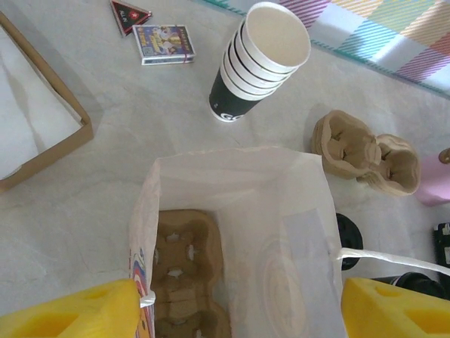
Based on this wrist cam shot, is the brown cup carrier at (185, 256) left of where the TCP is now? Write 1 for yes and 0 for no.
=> 1
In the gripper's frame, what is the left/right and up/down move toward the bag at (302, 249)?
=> 5.0 cm to the right; 7.5 cm down
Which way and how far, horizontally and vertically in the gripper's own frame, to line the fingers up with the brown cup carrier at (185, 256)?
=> 7.2 cm to the left; 20.0 cm down
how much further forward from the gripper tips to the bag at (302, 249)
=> 11.5 cm
